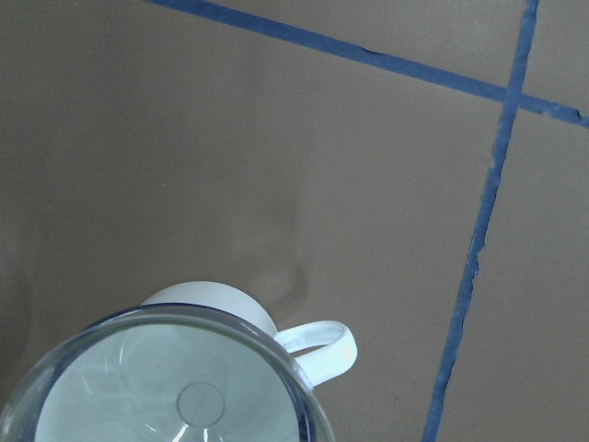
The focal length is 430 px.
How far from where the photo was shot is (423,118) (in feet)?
0.864

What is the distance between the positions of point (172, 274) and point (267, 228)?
62 millimetres

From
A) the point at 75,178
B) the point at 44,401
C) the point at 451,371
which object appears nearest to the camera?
the point at 44,401

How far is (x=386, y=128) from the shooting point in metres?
0.262

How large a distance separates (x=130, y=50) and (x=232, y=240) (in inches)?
4.96

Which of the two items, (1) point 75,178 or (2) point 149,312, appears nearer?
(2) point 149,312

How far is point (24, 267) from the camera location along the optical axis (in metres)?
0.246

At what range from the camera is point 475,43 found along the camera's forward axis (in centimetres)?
26.7

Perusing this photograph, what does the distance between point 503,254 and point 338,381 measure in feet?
0.431

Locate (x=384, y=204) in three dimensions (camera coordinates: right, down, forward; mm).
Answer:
(55, -11, 263)

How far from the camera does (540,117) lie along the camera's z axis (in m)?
0.270

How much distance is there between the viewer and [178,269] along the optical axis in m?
0.253

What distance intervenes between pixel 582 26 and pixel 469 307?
19.4 centimetres

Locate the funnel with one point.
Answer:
(174, 392)

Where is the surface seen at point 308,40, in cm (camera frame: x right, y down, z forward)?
(0.9, -10.9, 25.7)

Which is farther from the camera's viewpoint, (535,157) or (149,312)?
(535,157)

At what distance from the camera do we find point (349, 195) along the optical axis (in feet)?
0.856

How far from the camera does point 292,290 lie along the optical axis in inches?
10.21
